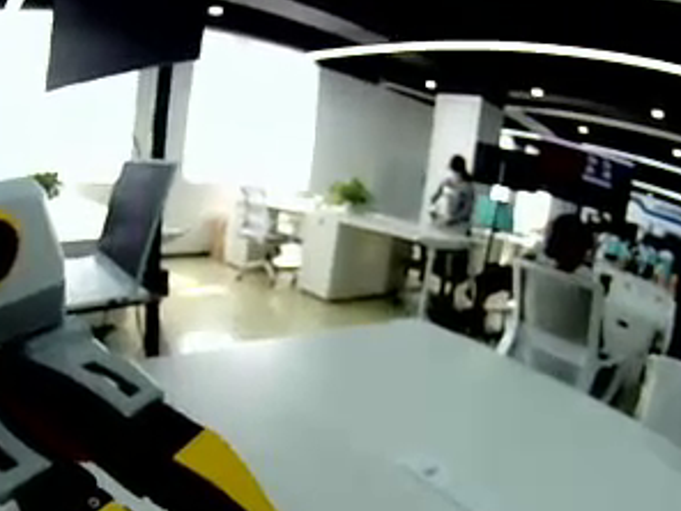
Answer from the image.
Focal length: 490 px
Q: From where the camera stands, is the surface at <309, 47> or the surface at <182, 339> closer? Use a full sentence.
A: Of the surface at <309, 47> and the surface at <182, 339>, nearest the camera position is the surface at <182, 339>.
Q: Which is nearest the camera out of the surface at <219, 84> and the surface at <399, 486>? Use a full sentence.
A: In the comparison between the surface at <219, 84> and the surface at <399, 486>, the closer to the camera is the surface at <399, 486>.
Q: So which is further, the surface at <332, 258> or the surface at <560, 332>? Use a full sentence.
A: When the surface at <332, 258> and the surface at <560, 332> are compared by camera distance, the farther is the surface at <332, 258>.
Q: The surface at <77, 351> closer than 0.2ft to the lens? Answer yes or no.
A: No
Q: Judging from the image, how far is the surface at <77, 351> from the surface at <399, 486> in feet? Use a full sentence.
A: From the surface at <77, 351> to the surface at <399, 486> it is 1.6ft.
